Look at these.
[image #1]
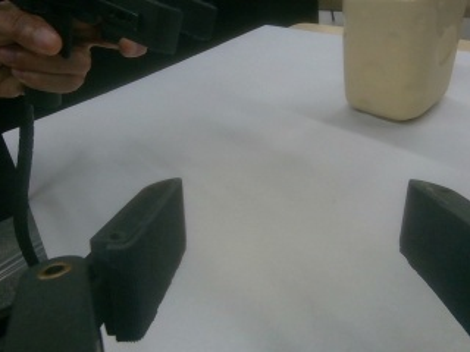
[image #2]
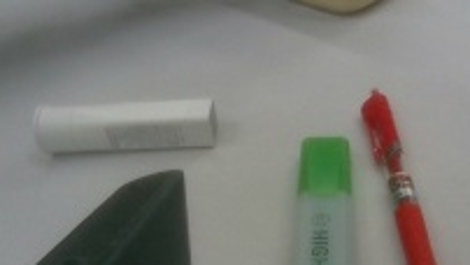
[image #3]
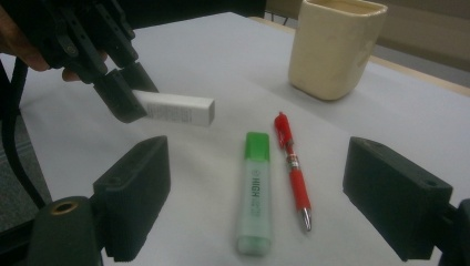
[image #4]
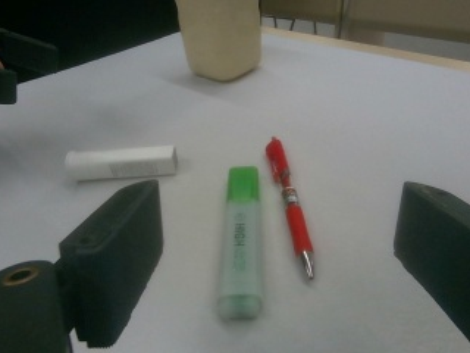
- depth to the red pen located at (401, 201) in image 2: 206 mm
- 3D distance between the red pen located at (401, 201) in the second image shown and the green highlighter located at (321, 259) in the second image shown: 48 mm
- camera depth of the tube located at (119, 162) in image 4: 269 mm
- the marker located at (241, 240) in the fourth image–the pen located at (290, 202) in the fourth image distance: 49 mm
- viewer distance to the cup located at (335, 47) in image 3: 275 mm
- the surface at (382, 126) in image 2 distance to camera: 249 mm
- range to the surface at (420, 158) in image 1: 252 mm
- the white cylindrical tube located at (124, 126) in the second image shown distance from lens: 271 mm
